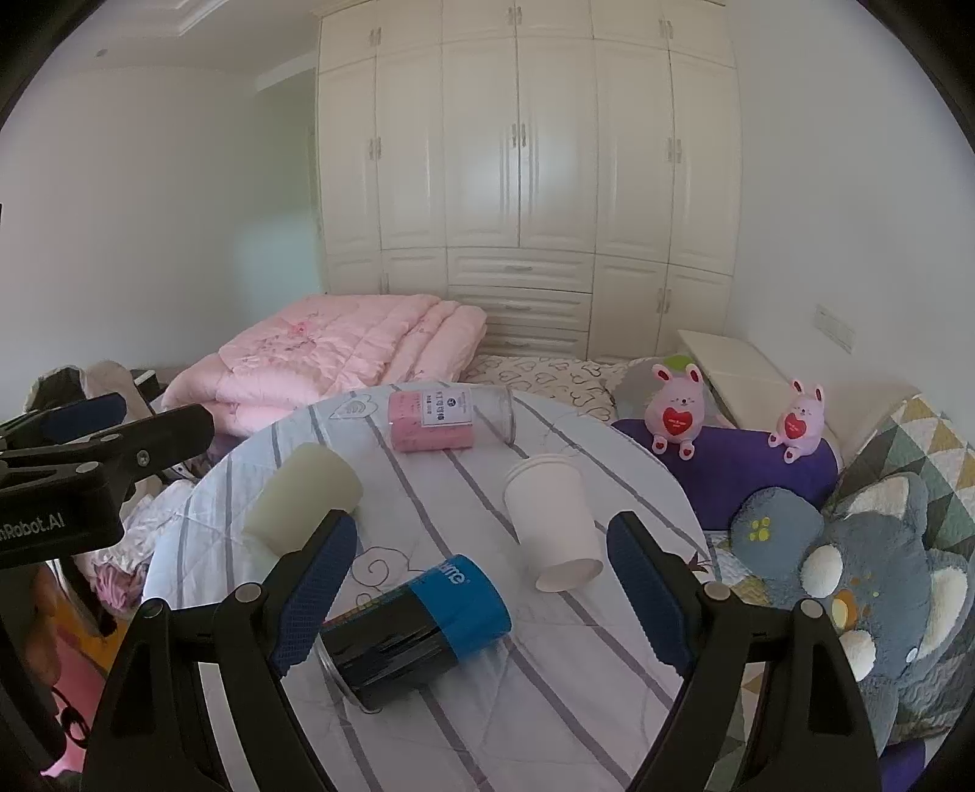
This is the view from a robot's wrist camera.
[request] What would you say the width of the white paper cup is?
A: 2 in
B: 10 in
C: 5 in
[reply] A
[request] Give an estimate of the distance between the white paper cup at (554, 522) and the round striped table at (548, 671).
A: 4 in
B: 9 in
[reply] A
